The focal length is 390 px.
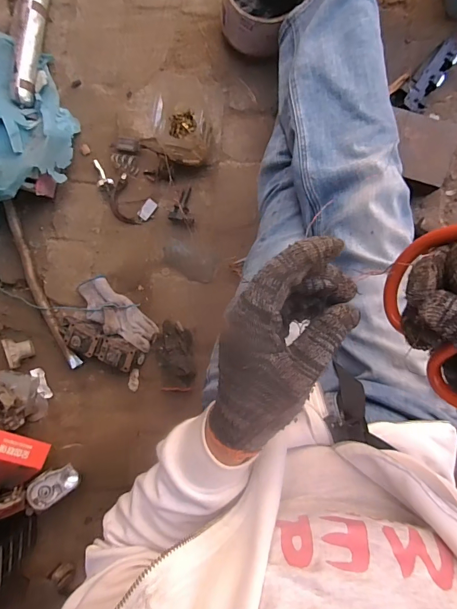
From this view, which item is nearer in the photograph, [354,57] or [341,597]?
[341,597]

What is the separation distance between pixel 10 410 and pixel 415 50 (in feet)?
3.640

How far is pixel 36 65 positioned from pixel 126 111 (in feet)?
0.672

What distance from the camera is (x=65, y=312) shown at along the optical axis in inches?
35.43

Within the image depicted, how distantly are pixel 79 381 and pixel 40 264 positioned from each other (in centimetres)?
28.7

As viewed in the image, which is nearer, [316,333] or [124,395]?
[316,333]

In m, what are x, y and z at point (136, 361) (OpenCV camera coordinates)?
(-0.206, 0.130, 0.868)

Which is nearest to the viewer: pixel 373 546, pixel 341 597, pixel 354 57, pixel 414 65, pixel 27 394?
pixel 341 597

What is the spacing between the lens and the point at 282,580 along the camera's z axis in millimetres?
228

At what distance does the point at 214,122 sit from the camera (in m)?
0.825

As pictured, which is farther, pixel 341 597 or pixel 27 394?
pixel 27 394

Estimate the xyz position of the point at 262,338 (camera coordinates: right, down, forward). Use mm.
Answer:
(22, 22, 246)

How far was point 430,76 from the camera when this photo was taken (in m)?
0.722

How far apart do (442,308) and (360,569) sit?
0.170m

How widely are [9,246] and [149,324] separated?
1.235 feet

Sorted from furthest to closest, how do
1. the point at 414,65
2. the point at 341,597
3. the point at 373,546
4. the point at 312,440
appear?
the point at 414,65 > the point at 312,440 > the point at 373,546 > the point at 341,597

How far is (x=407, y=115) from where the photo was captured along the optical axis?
726mm

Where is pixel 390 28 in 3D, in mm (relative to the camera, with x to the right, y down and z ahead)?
(320, -544, 776)

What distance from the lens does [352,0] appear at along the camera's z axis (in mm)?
581

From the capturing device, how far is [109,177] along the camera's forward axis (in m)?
0.855

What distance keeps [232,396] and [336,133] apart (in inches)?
18.30

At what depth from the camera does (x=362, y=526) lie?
26.6cm

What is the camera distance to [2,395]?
0.829 metres
